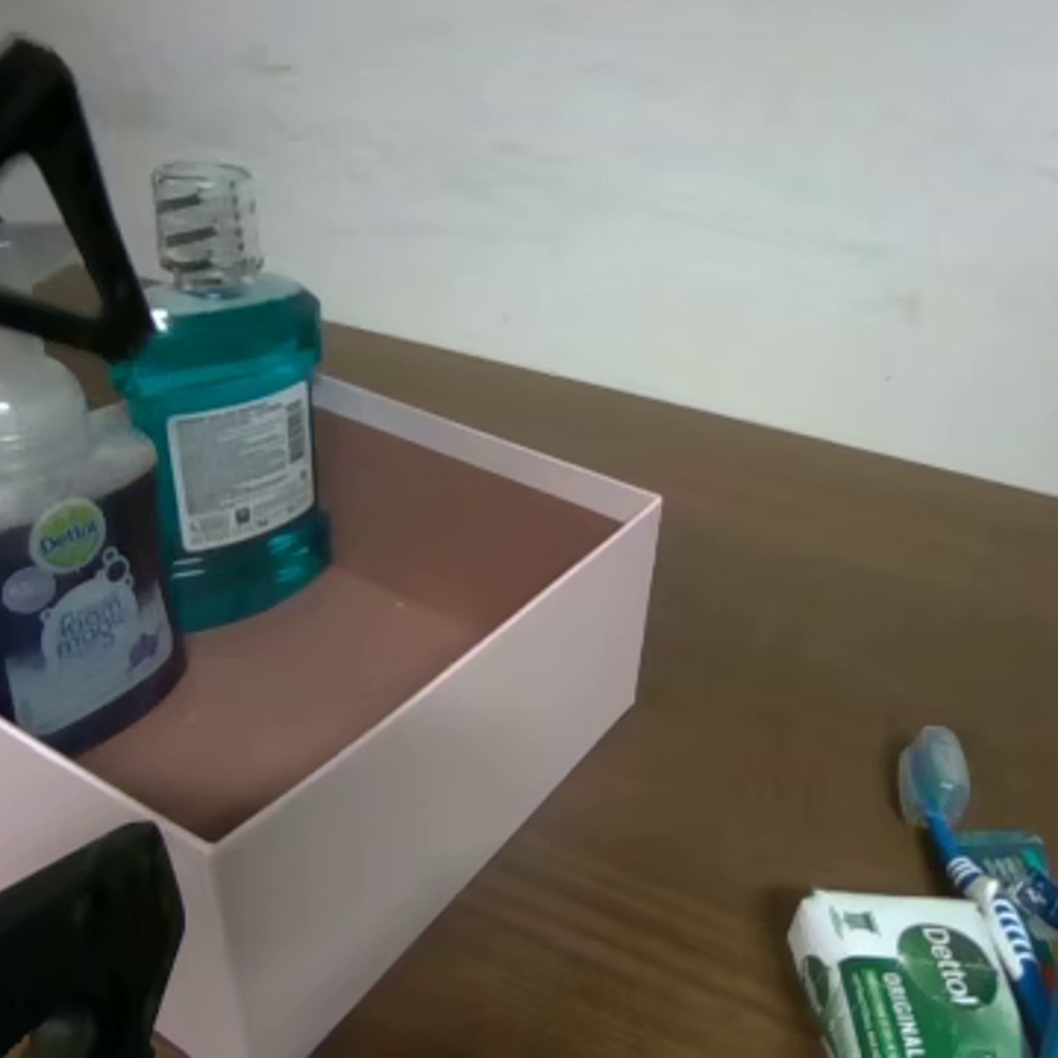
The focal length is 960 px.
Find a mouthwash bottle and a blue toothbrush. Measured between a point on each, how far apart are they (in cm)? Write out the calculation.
Mouthwash bottle: at (216, 383), depth ≈ 33.2 cm
Blue toothbrush: at (933, 774), depth ≈ 32.9 cm
Offset across the image ≈ 28.4 cm
Depth offset = 33.2 - 32.9 = 0.3 cm
Straight-line distance = sqrt(offset across the image^2 + depth offset^2) = sqrt(28.4^2 + 0.3^2) = 28.4 cm
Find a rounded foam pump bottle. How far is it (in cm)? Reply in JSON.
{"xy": [13, 518], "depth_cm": 25.8}
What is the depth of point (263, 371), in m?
0.345
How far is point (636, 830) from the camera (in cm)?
31.8
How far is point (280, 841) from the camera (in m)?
0.195
